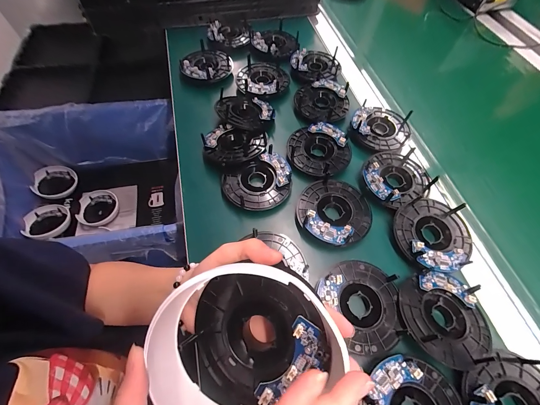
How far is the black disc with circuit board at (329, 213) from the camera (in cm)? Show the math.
Edge pixels: (295, 213), (372, 213)
True span ≈ 10.7 cm
Span in the image = 372 − 295 = 77 px
Focal length ≈ 250 px
Distance = focal length × true span ÷ span in the image = 250 × 10.7 ÷ 77 = 34.7 cm
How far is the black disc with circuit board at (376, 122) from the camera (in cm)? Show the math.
Edge pixels: (350, 121), (410, 134)
True span ≈ 10.7 cm
Span in the image = √((410 − 350)² + (134 − 121)²) = 61 px
Distance = focal length × true span ÷ span in the image = 250 × 10.7 ÷ 61 = 43.9 cm
